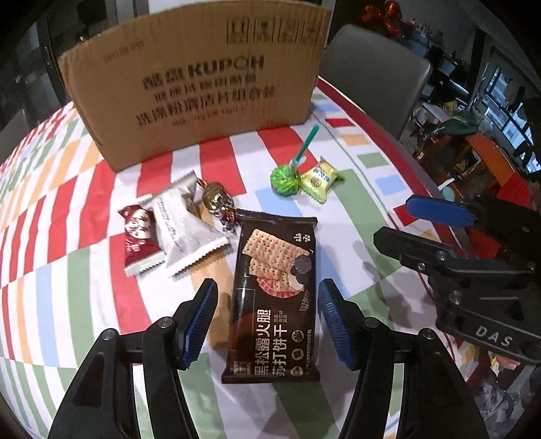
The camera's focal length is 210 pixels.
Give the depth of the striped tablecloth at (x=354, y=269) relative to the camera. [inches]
around 5.9 inches
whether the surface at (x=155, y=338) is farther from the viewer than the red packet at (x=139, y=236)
no
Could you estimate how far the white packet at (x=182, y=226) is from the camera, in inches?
around 5.2 inches
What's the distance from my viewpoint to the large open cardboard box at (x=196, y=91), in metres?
around 0.141 metres
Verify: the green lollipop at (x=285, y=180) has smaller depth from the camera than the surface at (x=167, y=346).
no
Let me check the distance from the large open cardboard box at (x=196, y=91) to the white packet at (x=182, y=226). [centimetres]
around 11.6 centimetres
